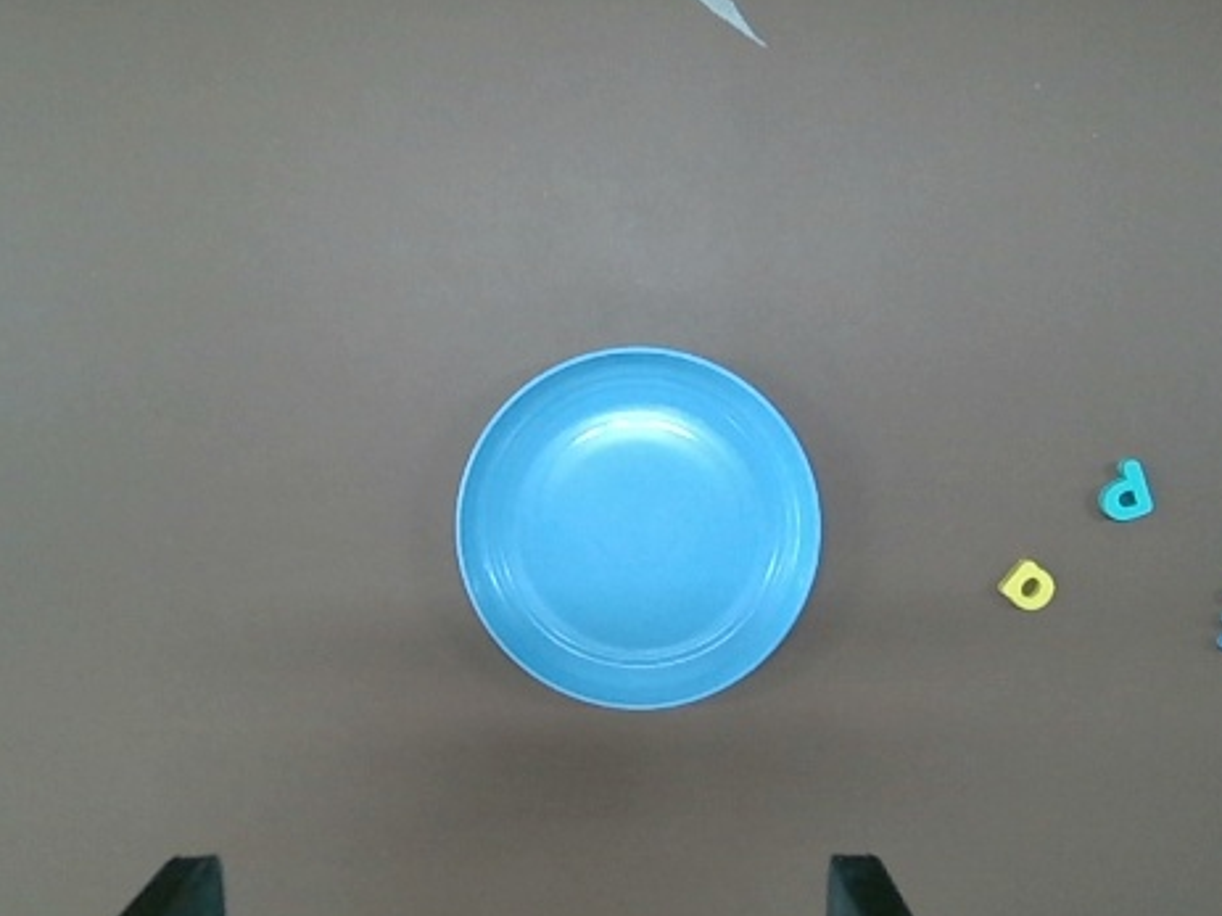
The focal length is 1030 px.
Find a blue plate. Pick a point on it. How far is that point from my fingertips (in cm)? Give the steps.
Where the fingertips would meet: at (529, 878), depth ≈ 16.4 cm
Blue plate: at (634, 505), depth ≈ 57.2 cm
Forward = object depth − fingertip depth = 57.2 − 16.4 = 40.8 cm
Right of the fingertips ≈ 3.3 cm
Down from the fingertips ≈ -5.5 cm
Distance = √(forward² + right² + down²) = √(40.8² + 3.3² + (-5.5)²) = 41.3 cm
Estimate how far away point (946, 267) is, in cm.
56.0
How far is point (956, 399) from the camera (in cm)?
56.7
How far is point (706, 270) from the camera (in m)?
0.57
